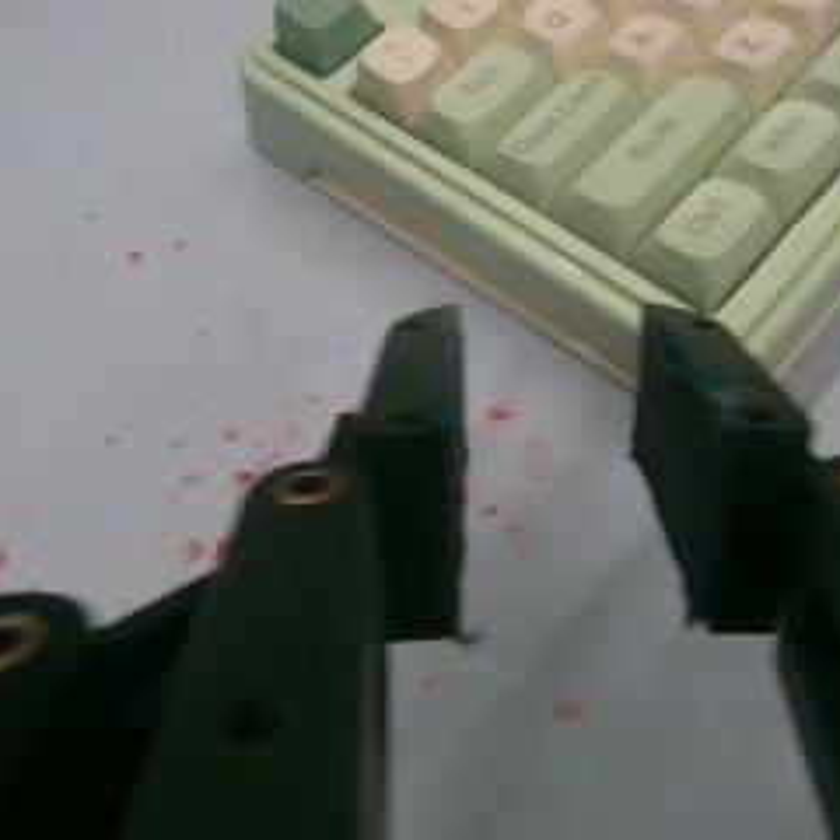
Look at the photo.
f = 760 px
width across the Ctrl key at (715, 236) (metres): 0.016
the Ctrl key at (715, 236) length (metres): 0.022
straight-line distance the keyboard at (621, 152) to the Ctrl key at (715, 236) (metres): 0.026
